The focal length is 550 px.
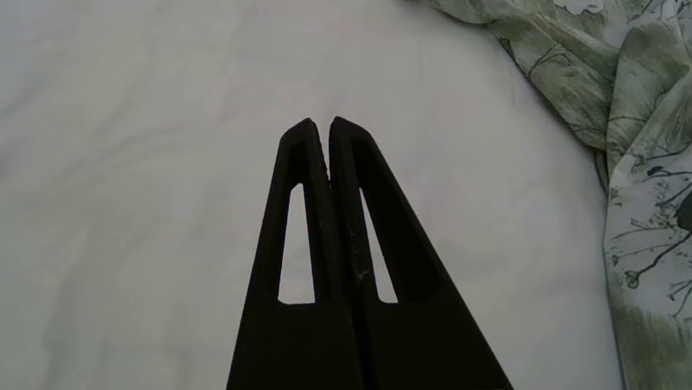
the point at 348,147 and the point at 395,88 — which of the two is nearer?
the point at 348,147

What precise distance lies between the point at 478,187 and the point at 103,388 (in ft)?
0.787

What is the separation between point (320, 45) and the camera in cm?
38.5

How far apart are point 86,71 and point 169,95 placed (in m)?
0.059

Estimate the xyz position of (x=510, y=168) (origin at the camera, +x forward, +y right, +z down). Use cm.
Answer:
(36.0, 10.1, -1.7)

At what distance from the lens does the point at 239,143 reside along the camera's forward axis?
34.0 centimetres

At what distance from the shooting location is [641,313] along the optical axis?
0.308 metres

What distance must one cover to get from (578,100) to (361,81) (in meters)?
0.142

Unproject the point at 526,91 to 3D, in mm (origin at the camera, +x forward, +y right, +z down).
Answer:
(394, 123, -72)

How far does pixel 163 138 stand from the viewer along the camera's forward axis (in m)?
0.332

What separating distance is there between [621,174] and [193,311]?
26.0 cm

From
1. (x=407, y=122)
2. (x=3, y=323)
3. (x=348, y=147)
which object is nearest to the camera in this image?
(x=348, y=147)

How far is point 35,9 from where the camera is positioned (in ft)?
1.173

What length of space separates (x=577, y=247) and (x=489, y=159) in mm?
71

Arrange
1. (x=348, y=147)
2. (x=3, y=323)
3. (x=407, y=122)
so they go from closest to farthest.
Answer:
(x=348, y=147) < (x=3, y=323) < (x=407, y=122)

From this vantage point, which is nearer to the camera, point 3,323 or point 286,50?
point 3,323

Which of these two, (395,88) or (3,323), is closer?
(3,323)

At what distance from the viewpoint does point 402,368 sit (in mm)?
73

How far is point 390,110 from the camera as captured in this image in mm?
368

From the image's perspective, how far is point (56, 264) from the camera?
28.8cm

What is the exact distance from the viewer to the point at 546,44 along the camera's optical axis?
0.397 meters

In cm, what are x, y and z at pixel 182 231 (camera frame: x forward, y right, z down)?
(30.8, -9.4, 2.1)

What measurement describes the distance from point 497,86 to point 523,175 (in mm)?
71
